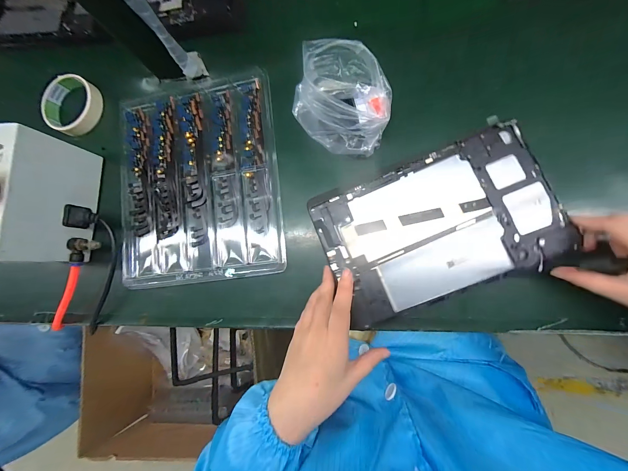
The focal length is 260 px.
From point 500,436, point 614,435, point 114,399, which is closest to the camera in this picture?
point 500,436

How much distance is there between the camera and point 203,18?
376 mm

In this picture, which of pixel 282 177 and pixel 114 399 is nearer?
pixel 282 177

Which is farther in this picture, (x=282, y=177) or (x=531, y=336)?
(x=531, y=336)

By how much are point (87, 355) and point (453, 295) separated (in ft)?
2.411

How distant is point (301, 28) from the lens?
369mm

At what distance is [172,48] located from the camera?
332 millimetres

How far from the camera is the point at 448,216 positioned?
289mm

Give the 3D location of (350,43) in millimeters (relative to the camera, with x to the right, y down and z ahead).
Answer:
(40, -211, 290)

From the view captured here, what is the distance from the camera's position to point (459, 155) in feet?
0.948

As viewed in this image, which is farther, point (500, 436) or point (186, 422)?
point (186, 422)

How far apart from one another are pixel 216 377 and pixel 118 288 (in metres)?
0.353

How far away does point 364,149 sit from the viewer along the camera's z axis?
0.313 m

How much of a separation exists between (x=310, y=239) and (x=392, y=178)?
0.122m

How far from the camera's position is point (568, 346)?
0.890 metres

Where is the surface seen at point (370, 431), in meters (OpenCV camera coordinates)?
(0.059, 0.206, 0.277)

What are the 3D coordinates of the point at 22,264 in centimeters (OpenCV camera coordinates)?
(-46.5, 4.6, 42.3)

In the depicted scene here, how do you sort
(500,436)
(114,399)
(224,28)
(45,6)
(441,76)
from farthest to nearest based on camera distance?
(114,399) → (45,6) → (224,28) → (441,76) → (500,436)

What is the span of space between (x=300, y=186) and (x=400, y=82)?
7.46 inches

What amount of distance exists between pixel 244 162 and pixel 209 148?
5.6 cm

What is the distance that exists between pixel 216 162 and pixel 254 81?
12.4cm

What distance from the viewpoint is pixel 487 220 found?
11.17 inches

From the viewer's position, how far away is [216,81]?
379mm
